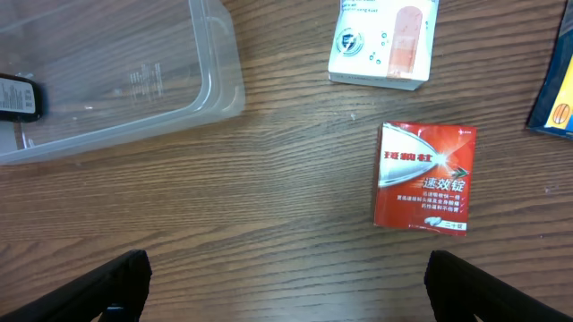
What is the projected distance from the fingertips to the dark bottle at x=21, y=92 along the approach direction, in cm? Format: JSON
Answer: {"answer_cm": 25.4}
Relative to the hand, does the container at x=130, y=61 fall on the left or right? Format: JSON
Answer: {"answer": "left"}
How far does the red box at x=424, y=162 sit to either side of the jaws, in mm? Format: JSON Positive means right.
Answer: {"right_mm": 110}
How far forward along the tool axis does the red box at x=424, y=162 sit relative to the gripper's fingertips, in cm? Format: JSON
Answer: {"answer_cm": 13.6}
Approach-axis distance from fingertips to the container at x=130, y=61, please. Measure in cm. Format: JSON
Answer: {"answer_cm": 26.5}
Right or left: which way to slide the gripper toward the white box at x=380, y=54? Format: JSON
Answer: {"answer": "right"}
